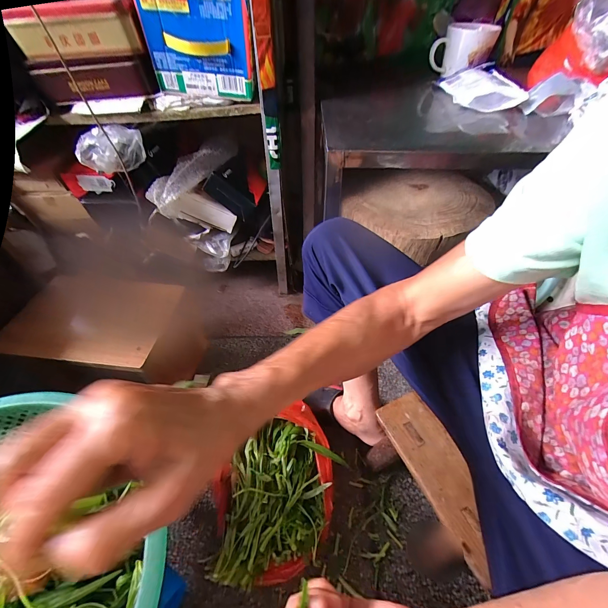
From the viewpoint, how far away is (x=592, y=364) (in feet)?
0.726

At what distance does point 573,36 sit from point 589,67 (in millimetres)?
70

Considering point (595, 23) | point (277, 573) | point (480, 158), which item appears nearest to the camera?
point (480, 158)

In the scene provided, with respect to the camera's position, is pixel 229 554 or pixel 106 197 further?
pixel 106 197

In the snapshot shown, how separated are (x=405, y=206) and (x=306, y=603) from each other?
722mm

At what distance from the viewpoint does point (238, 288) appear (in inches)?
37.26

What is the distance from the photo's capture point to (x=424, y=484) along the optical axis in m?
0.409

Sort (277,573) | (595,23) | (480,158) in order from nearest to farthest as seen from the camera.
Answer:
(480,158) → (277,573) → (595,23)

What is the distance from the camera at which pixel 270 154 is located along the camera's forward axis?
0.601m

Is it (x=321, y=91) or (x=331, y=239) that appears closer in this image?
(x=331, y=239)

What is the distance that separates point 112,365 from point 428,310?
517mm

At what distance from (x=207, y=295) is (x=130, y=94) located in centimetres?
51.5

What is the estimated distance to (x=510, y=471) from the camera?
10.59 inches

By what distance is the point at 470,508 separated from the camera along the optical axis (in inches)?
15.39

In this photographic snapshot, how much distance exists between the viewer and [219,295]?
922 mm

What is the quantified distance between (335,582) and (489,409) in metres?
0.415

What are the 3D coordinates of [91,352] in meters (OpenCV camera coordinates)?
(-0.385, 0.089, 0.530)

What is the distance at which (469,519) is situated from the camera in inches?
15.03

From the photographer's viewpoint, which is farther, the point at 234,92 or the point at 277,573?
the point at 234,92

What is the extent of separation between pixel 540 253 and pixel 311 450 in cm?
48.0

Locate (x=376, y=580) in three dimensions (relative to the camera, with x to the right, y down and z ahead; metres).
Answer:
(0.121, 0.458, 0.484)

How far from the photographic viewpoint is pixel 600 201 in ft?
0.573

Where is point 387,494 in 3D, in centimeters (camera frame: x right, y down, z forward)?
(16.2, 36.8, 56.3)
